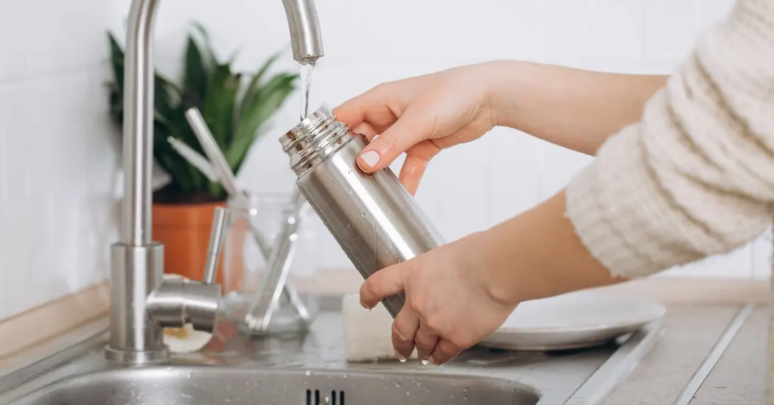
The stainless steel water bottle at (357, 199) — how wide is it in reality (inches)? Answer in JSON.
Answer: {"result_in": 2.6}
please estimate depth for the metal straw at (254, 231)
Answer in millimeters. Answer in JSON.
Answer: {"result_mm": 1525}
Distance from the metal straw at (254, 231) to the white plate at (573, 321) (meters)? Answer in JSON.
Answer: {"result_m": 0.335}
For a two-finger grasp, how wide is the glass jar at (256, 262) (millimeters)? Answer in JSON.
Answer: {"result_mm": 97}
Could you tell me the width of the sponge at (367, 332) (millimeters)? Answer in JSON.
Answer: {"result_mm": 69}
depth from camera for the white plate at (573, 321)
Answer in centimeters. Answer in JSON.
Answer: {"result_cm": 149.8}
